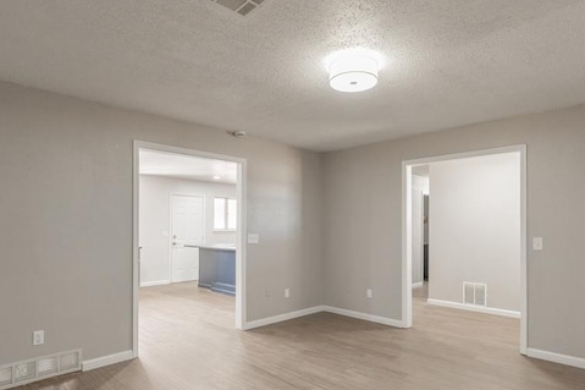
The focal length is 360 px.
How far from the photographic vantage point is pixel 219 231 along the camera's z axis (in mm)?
10032

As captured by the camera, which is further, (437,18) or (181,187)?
(181,187)

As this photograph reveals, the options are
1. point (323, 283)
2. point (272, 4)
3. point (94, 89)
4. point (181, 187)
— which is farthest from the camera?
point (181, 187)

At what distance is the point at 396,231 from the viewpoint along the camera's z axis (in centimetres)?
505

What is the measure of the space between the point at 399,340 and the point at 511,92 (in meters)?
2.92

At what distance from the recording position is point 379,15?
216cm

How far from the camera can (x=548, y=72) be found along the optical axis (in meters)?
2.91

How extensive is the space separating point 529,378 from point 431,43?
9.87ft

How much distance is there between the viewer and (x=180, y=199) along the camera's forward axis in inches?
358

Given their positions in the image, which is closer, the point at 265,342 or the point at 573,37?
the point at 573,37

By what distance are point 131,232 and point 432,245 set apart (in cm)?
501

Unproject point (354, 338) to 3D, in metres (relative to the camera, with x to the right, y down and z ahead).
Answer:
(0.76, 1.76, 4.38)

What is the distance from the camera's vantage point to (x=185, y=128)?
4.32 meters

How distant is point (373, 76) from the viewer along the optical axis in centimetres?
266

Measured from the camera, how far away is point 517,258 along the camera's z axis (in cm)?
552

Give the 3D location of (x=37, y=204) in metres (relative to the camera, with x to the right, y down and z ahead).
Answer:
(-2.24, 0.09, 3.21)

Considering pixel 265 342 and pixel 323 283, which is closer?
pixel 265 342

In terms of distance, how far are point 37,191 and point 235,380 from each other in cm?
241

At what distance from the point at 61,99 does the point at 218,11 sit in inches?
84.6

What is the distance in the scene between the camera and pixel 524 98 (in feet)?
11.4

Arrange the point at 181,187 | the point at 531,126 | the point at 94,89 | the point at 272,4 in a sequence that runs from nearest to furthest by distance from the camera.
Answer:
the point at 272,4 < the point at 94,89 < the point at 531,126 < the point at 181,187

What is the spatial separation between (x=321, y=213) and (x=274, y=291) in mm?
1560

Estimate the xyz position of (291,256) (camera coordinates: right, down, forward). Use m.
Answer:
(-0.02, 0.93, 5.45)
